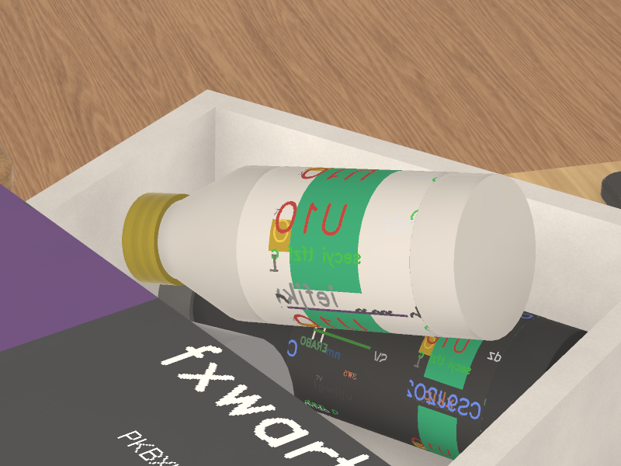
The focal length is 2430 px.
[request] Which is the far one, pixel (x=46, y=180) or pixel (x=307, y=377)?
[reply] pixel (x=46, y=180)
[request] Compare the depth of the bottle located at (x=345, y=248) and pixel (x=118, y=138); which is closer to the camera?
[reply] bottle located at (x=345, y=248)
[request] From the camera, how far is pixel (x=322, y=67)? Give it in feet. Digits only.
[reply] 10.5
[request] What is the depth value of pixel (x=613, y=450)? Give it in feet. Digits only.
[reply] 2.4
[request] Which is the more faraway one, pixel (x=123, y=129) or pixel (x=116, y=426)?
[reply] pixel (x=123, y=129)
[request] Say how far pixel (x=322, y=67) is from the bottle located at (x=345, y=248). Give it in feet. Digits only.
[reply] 8.1
